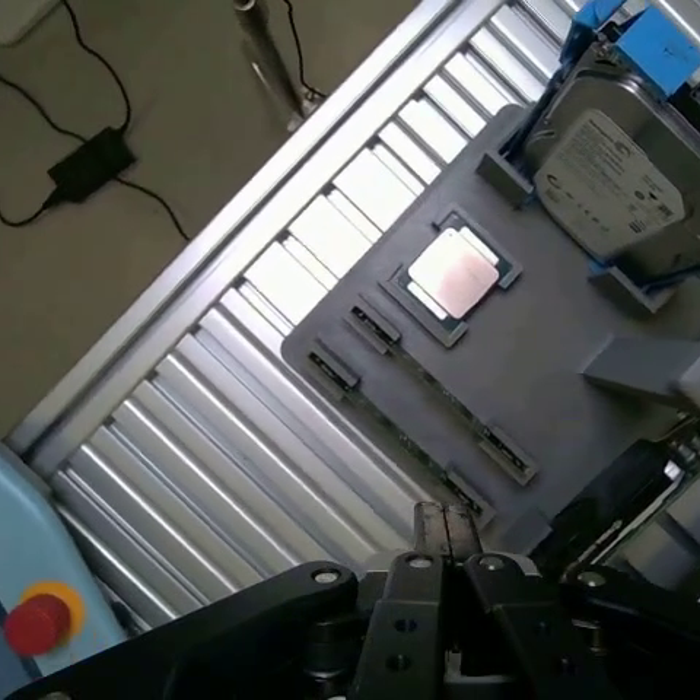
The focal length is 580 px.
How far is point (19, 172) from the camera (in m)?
1.200
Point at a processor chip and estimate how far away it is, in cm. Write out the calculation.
Position in the image: (452, 273)
Edges: (424, 302), (483, 243)
Size in pixels = √((483 - 424)² + (302 - 243)²) = 83 px
Real size ≈ 4.8 cm
Depth = focal length · real size / size in pixels = 580 · 4.8 / 83 = 33.5 cm
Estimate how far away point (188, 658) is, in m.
0.080
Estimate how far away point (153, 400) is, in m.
0.358
